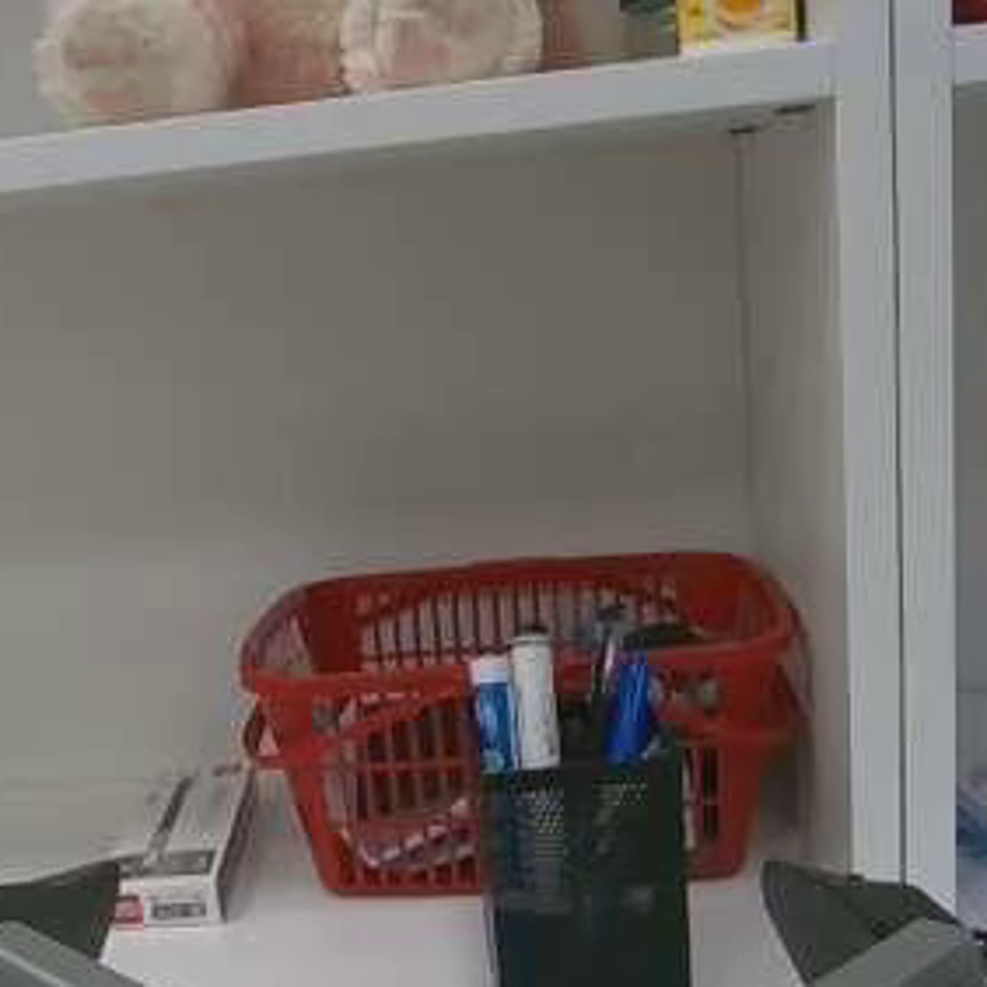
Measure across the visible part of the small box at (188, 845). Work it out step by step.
Real span ≈ 5.8 cm
Endpoints: (124, 842), (243, 848)
Apparent span = √((243 - 124)² + (848 - 842)²) = 119 px
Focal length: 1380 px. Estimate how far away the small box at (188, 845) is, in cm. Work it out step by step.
Distance from the camera = focal length · real span / apparent span = 1380 · 5.8 / 119 = 67.3 cm
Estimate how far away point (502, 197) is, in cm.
70.8
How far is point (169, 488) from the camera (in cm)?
76.6
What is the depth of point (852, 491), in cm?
49.2
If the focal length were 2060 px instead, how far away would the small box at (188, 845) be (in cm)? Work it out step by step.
Distance from the camera = focal length · real span / apparent span = 2060 · 5.8 / 119 = 100.4 cm
